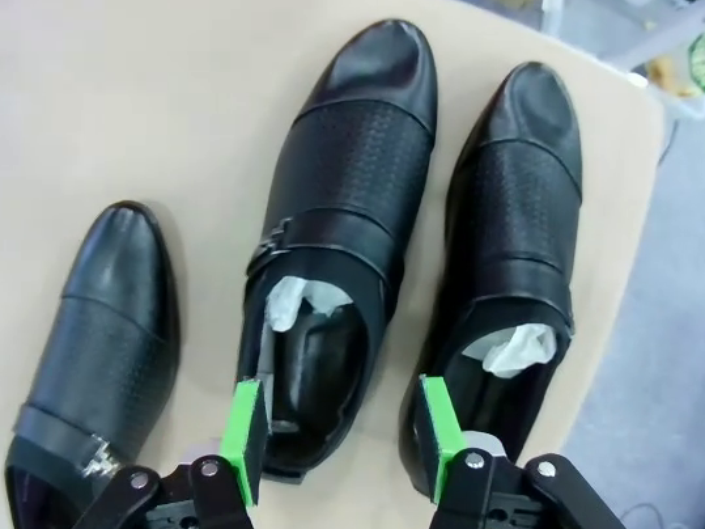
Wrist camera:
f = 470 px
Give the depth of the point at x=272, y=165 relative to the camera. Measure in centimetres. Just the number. 30.3
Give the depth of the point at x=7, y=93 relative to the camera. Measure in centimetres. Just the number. 29.3
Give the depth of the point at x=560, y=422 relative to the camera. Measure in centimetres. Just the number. 32.0
